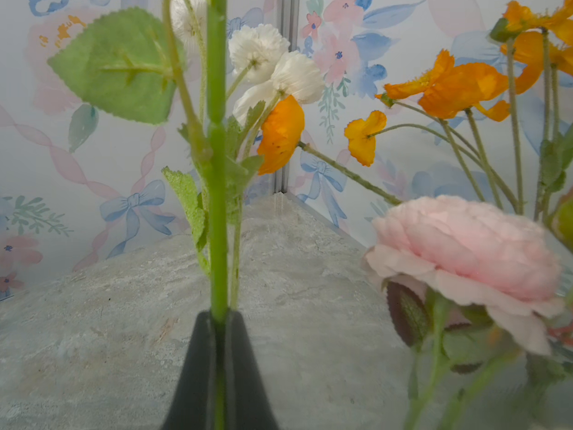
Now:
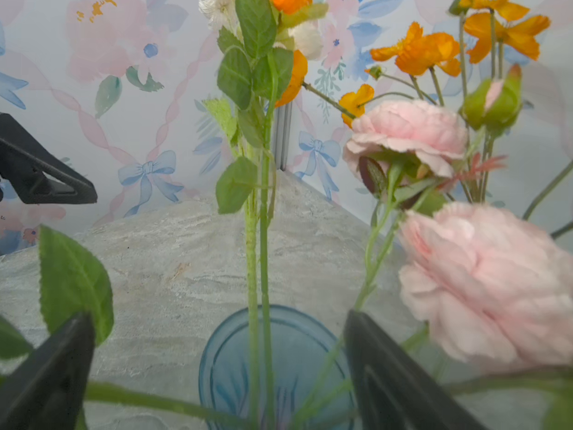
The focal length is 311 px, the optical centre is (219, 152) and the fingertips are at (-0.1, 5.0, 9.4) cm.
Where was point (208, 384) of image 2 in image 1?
out of view
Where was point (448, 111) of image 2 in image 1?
[526, 220]
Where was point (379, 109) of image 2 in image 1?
[417, 217]
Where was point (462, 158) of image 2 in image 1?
[561, 311]
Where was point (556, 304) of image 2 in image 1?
out of view
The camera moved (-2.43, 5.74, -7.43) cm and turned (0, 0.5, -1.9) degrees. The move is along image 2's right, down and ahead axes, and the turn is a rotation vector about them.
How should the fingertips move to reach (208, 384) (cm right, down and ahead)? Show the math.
In image 1: out of view, so can't triangulate
Estimated depth ≈ 19.5 cm
Right of the camera ≈ -0.7 cm
Down from the camera ≈ 13.7 cm
From the fingertips = (right, down, depth) − fingertips = (-0.7, 13.7, 19.5) − (-0.1, 5.0, 9.4) = (-0.6, 8.7, 10.1) cm
Between the fingers? no
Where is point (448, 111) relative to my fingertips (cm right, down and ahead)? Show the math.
In image 1: (526, 220)
Lens distortion: small
With the camera's turn undone = (526, 220) rotated by (0, -0.5, 1.9) degrees = (518, 229)
Shift in y = 229 − 111 = 118 px
Pixels from centre = 229 − 152 = 77 px
Depth = (focal length × move down − pixels from centre × move ahead) / shift = (311 × 5.74 − 77 × (-7.43)) / 118 = (1785.14 − (-572.11)) / 118 = 2357.25 / 118 = 20.0 cm
Right of the camera ≈ 14.8 cm
Down from the camera ≈ -2.5 cm
From the fingertips = (right, down, depth) − fingertips = (14.8, -2.5, 20.0) − (-0.1, 5.0, 9.4) = (14.9, -7.5, 10.6) cm
Between the fingers? no
